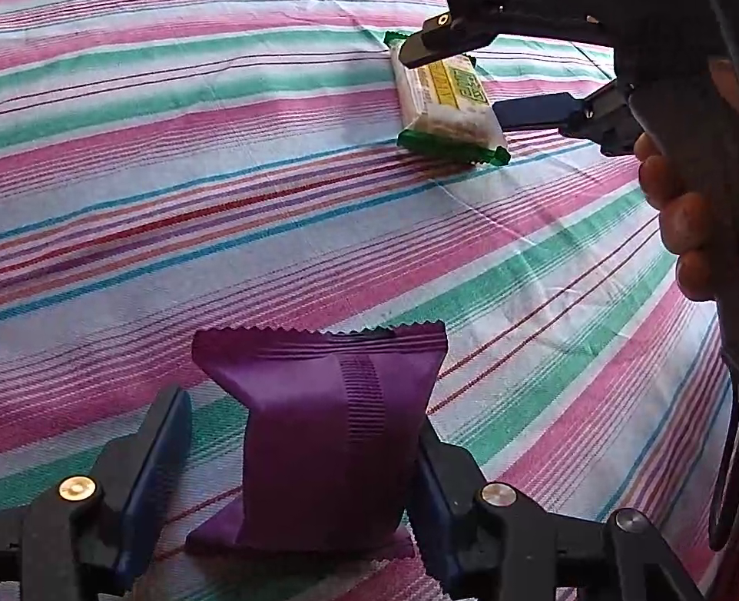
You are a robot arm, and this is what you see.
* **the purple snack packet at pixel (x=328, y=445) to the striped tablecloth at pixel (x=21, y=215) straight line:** 12.5 cm
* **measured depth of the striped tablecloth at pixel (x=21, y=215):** 12.3 cm
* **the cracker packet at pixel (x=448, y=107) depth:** 21.8 cm
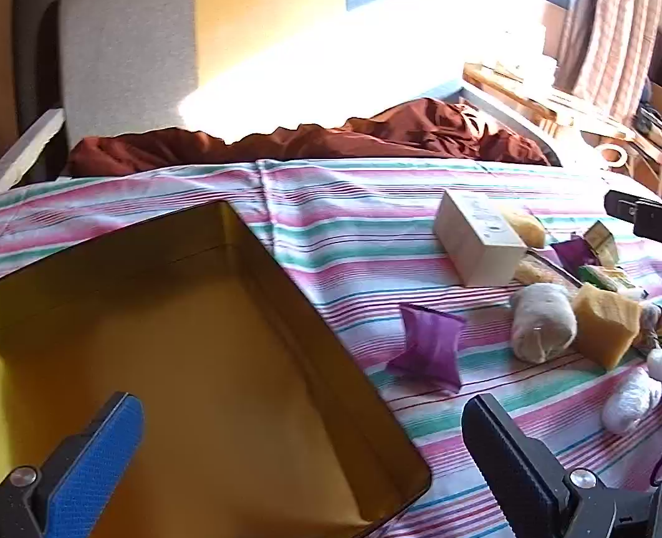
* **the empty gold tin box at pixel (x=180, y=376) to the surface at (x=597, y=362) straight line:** 35.7 cm
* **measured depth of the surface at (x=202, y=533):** 17.0 cm
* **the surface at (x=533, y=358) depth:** 26.8 cm
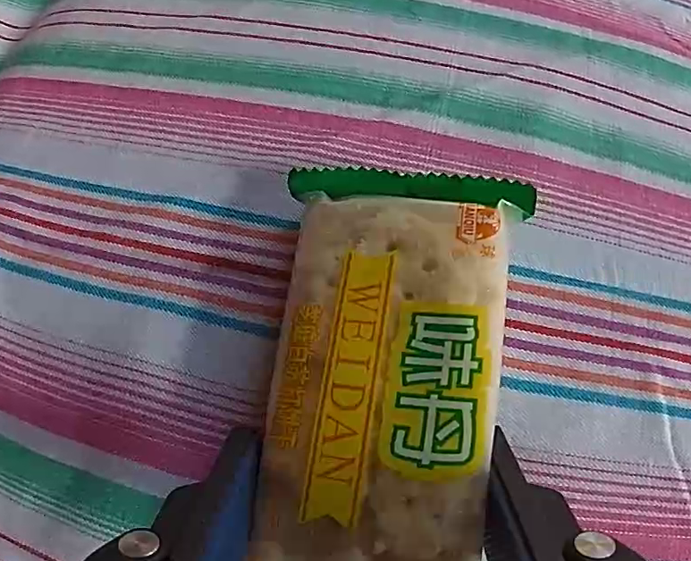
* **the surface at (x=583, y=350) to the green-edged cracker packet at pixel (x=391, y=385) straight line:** 5.7 cm
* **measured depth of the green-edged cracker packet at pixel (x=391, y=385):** 10.7 cm
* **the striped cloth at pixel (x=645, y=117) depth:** 16.1 cm
